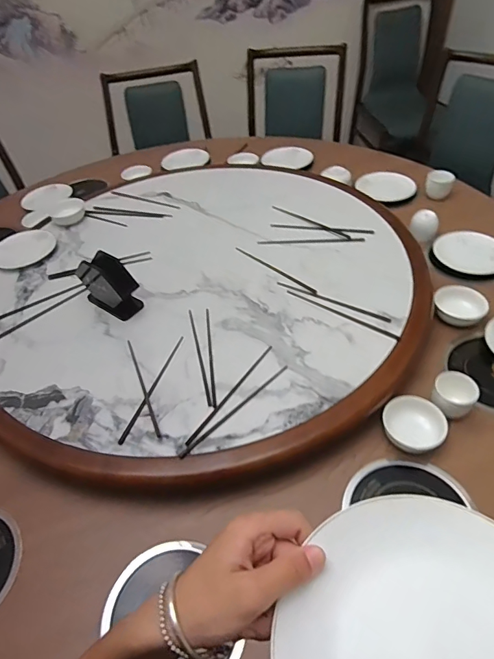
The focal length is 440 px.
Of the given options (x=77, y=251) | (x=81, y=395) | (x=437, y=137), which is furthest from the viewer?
(x=437, y=137)

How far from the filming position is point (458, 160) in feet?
6.733

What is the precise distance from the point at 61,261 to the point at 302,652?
49.98 inches

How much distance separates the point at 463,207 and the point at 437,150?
798mm

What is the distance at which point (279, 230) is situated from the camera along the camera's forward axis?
1.309 meters

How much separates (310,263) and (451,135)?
1.332 meters

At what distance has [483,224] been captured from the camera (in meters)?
1.460

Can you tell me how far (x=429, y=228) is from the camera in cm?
132.8

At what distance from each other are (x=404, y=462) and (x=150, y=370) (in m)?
0.549

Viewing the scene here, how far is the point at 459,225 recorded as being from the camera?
4.929ft

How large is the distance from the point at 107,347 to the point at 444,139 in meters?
1.855

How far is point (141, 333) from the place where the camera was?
104.0cm

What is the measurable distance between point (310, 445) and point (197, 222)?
818 millimetres

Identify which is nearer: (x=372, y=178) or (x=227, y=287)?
(x=227, y=287)

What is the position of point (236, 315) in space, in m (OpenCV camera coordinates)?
(-0.027, -0.033, 1.058)

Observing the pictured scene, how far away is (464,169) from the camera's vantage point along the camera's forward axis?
2.043 meters

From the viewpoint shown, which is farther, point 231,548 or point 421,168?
point 421,168

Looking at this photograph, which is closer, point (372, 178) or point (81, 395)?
point (81, 395)

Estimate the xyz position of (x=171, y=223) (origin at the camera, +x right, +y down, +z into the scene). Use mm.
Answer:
(-238, -331, 1387)

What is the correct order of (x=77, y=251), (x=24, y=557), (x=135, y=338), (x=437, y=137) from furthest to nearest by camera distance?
(x=437, y=137), (x=77, y=251), (x=135, y=338), (x=24, y=557)

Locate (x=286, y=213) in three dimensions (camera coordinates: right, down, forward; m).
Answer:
(0.122, -0.361, 1.398)

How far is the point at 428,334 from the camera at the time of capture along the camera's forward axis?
1.042m

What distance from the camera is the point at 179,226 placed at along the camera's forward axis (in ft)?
4.492
